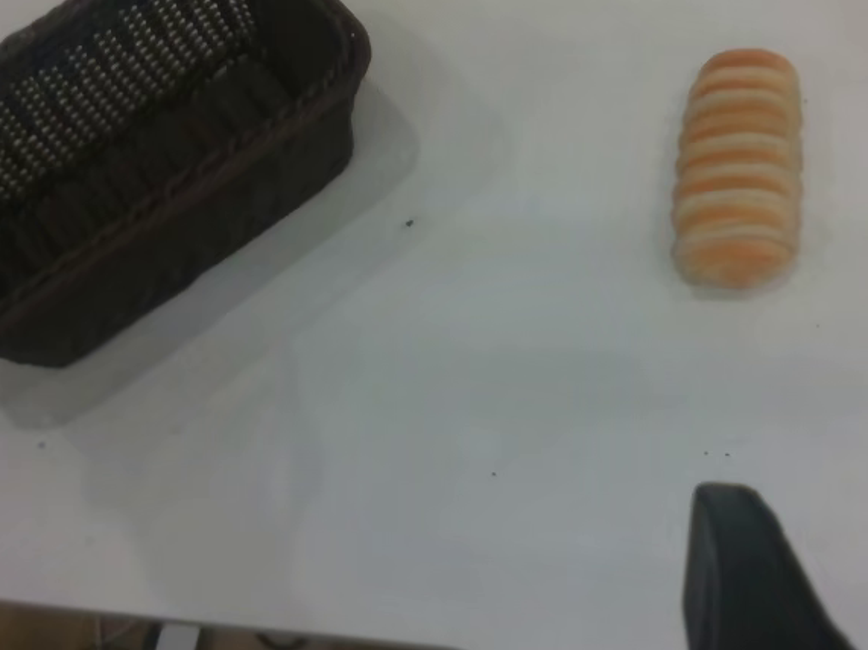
Operator: What gripper opening do I need for the long bread? [centimetres] No need to be exact. Answer in JSON.
Robot: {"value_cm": 6}
